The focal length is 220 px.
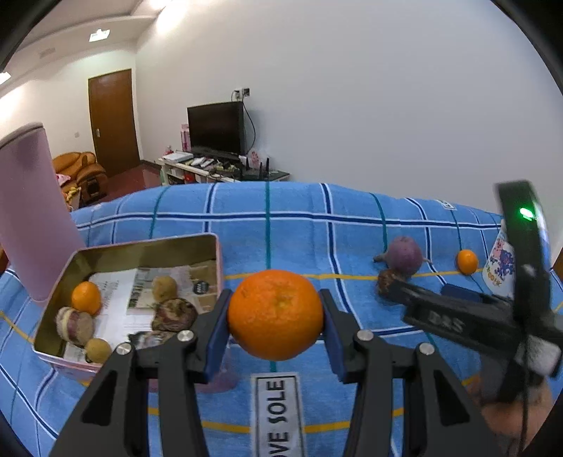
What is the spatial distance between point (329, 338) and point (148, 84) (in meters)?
3.93

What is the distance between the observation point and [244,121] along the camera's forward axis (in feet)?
4.83

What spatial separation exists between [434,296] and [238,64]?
1.96 meters

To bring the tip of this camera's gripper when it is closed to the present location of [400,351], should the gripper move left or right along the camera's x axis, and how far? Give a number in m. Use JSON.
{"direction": "right", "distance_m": 0.050}

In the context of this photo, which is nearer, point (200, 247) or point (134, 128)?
point (200, 247)

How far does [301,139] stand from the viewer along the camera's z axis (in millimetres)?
1344

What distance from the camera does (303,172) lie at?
1.46 metres

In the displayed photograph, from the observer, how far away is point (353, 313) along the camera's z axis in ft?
0.64

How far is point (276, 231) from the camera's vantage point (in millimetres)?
265

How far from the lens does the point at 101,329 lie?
15.7 centimetres

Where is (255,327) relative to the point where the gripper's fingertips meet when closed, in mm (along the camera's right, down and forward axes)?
(-8, 2, -45)

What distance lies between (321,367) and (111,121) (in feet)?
14.75

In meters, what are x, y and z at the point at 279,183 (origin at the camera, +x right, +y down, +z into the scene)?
(0.006, -0.080, 0.295)

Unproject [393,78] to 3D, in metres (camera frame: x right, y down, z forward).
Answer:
(0.631, -0.868, 0.778)

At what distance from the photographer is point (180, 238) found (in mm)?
219

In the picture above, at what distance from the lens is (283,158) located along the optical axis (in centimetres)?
151.3

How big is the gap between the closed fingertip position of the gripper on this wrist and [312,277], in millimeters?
115

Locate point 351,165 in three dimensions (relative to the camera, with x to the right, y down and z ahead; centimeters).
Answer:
(46.5, -46.5, 121.5)

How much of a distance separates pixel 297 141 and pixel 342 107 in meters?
0.41

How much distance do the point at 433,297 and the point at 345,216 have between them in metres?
0.18

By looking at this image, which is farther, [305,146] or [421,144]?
[305,146]

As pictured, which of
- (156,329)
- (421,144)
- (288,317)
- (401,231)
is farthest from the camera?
(421,144)

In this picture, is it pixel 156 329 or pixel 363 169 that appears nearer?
pixel 156 329

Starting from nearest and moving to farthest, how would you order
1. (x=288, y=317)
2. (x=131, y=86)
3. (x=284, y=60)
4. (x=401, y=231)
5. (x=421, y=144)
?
(x=288, y=317), (x=401, y=231), (x=421, y=144), (x=284, y=60), (x=131, y=86)

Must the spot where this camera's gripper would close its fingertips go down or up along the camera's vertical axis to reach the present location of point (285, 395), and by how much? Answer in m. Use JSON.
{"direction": "down", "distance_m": 0.082}

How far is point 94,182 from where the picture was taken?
2.12m

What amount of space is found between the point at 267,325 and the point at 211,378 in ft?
0.11
